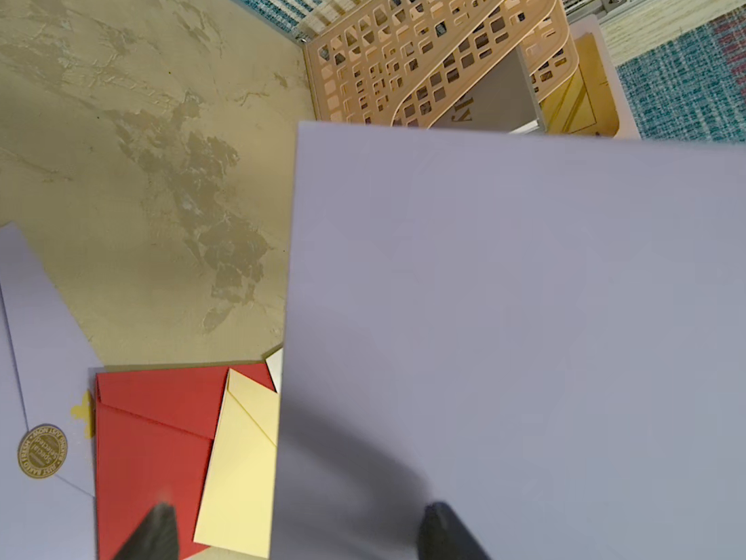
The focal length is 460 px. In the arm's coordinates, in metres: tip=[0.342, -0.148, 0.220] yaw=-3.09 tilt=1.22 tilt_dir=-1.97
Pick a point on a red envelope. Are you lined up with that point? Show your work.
Red envelope: at (156, 406)
Where the gripper would land if lowered vertically: (282, 524)
Offset right in the image ≈ 0.081 m, ignoring height (the point only appears left of the landing spot because of the viewpoint)
Offset up in the image ≈ 0.072 m
Image right, in the arm's axes = (cos(yaw), sin(yaw)) = (cos(-3.09), sin(-3.09)) = (-0.999, -0.052)
Image up, in the arm's axes = (-sin(yaw), cos(yaw)) = (0.052, -0.999)
Move = offset right × image right + offset up × image up = 0.081 × (-0.999, -0.052) + 0.072 × (0.052, -0.999) = (-0.077, -0.076) m
New position = tip + move = (0.342, -0.148) + (-0.077, -0.076) = (0.265, -0.224) m
Length of the move = √((-0.077)² + (-0.076)²) = 0.108 m
Lined up (within 0.02 m)? 0.108 ≥ 0.02, so no
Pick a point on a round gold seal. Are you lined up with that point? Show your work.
Round gold seal: at (43, 449)
Where the gripper would land if lowered vertically: (282, 524)
Offset right in the image ≈ 0.020 m, ignoring height (the point only appears left of the landing spot because of the viewpoint)
Offset up in the image ≈ 0.040 m
Image right, in the arm's axes = (cos(yaw), sin(yaw)) = (cos(-3.09), sin(-3.09)) = (-0.999, -0.052)
Image up, in the arm's axes = (-sin(yaw), cos(yaw)) = (0.052, -0.999)
Move = offset right × image right + offset up × image up = 0.020 × (-0.999, -0.052) + 0.040 × (0.052, -0.999) = (-0.018, -0.041) m
New position = tip + move = (0.342, -0.148) + (-0.018, -0.041) = (0.324, -0.189) m
Length of the move = √((-0.018)² + (-0.041)²) = 0.045 m
Lined up (within 0.02 m)? 0.045 ≥ 0.02, so no
